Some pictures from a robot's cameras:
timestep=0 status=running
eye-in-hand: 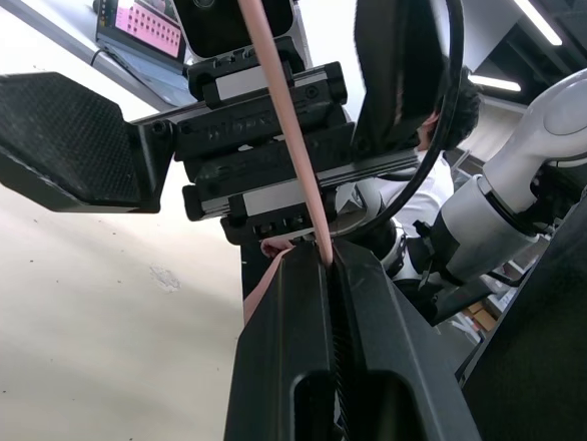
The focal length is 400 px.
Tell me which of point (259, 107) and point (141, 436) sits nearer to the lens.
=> point (259, 107)
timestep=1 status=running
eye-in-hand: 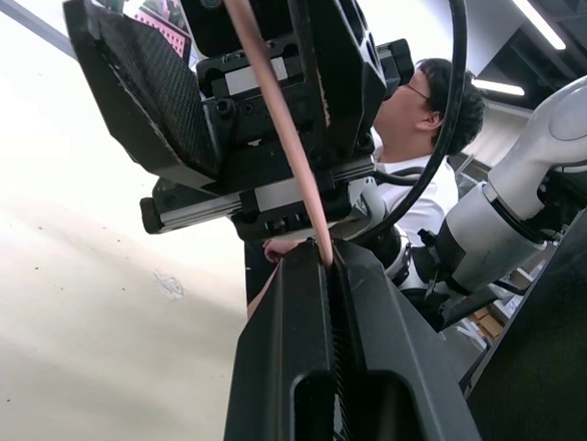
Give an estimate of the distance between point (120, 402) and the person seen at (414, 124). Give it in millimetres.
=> 863
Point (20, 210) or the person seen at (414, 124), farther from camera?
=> person seen at (414, 124)
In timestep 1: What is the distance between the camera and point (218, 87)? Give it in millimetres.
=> 134
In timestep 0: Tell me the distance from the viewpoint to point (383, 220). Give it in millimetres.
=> 228
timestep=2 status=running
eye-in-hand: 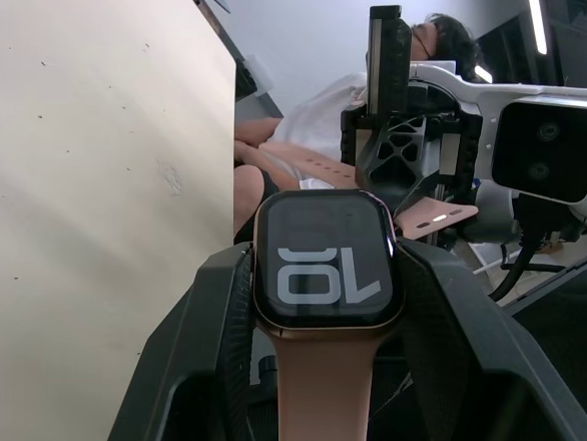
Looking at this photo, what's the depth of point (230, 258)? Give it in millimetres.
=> 89
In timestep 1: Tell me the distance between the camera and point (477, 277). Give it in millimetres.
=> 311
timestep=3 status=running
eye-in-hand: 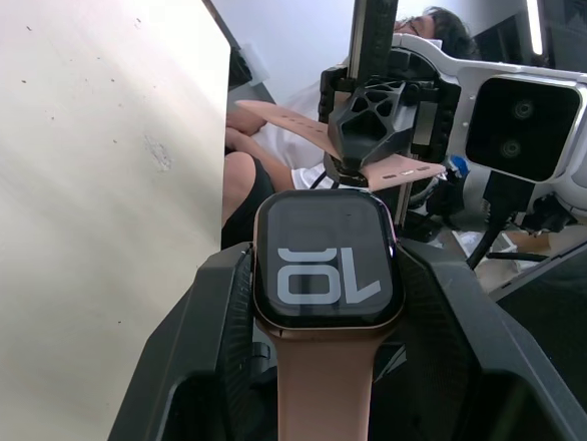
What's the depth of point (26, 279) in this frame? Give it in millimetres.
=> 130
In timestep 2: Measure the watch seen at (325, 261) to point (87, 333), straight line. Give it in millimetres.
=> 100
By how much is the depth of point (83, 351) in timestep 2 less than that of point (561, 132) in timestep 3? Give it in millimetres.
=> 27
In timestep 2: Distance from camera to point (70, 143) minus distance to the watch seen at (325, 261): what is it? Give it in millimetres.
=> 92
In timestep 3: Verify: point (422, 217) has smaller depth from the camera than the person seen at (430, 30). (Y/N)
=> Y
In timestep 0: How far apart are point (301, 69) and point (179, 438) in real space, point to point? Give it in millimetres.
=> 176
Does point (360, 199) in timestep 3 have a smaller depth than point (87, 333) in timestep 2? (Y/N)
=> Y
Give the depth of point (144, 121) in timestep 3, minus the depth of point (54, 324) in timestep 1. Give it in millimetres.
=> 43
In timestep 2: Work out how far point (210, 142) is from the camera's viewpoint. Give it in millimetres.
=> 324
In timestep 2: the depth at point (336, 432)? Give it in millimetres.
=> 97
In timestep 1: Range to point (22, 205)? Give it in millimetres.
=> 256
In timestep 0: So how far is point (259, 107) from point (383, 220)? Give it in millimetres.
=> 122
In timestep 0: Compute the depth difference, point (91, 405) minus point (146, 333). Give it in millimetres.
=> -56
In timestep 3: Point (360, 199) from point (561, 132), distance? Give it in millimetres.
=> 115
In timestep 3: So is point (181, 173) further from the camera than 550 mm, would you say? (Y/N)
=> N
